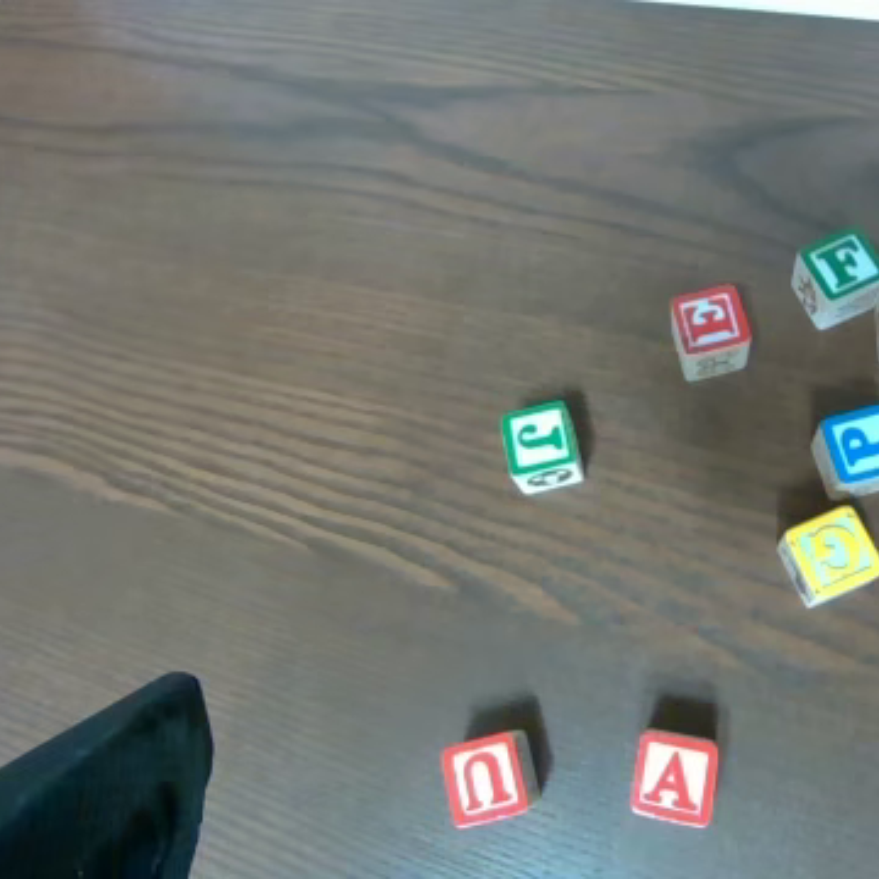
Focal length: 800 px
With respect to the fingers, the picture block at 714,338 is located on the right.
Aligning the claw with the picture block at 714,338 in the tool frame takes 7.4 cm right and 4.3 cm down.
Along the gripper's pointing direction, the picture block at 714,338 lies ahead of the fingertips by 26.8 cm.
